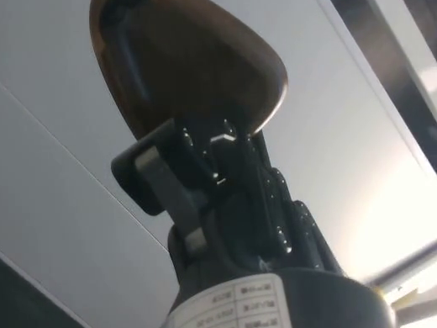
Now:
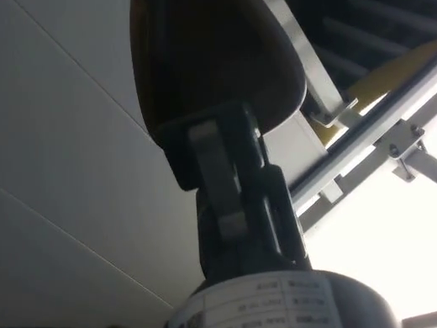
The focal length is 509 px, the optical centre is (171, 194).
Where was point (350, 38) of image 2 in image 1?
out of view
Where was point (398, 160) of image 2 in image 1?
out of view
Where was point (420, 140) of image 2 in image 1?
out of view
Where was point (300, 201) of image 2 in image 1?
[426, 265]
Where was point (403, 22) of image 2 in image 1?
out of view
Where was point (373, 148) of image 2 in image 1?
out of view
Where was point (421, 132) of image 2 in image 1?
out of view
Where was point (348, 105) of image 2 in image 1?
out of view
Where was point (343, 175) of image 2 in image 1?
out of view
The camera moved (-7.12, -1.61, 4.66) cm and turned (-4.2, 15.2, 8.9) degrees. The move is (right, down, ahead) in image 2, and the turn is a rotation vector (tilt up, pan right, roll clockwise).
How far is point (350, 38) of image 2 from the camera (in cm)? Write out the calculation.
Same point in image 1: out of view, so can't triangulate
Depth ≈ 236.3 cm
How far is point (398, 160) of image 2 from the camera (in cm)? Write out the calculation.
Same point in image 1: out of view, so can't triangulate
Depth ≈ 167.3 cm
